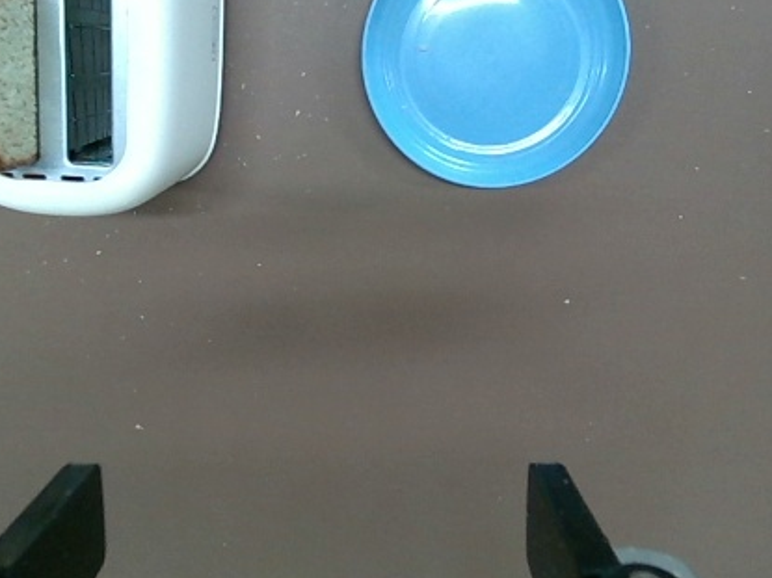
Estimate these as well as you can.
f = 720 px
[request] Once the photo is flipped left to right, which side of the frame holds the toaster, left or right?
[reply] right
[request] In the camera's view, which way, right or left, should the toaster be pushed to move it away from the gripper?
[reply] left
